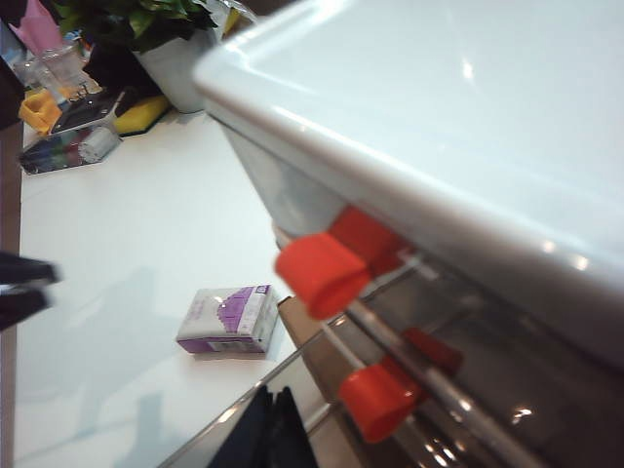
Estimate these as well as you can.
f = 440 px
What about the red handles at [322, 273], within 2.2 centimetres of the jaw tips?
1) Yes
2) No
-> 2
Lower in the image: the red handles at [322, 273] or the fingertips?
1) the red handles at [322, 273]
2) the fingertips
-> 2
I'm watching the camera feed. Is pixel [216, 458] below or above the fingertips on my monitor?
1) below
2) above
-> 1
